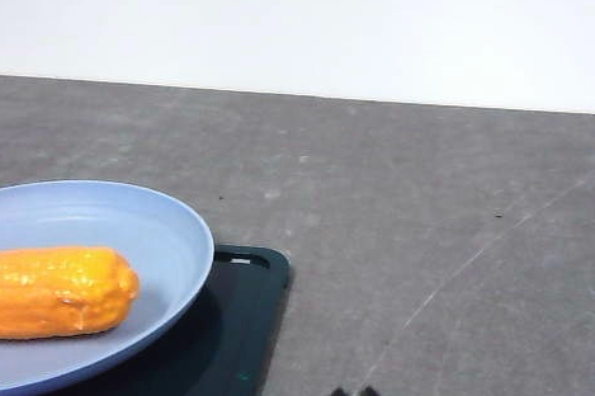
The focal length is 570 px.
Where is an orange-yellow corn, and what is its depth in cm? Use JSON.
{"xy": [31, 292], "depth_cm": 28.0}
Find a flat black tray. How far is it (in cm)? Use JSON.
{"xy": [208, 371], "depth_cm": 29.6}
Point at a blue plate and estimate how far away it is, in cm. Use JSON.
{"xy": [127, 225], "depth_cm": 39.0}
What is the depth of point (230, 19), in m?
0.677
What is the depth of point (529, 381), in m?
0.306
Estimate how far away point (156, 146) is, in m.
0.554
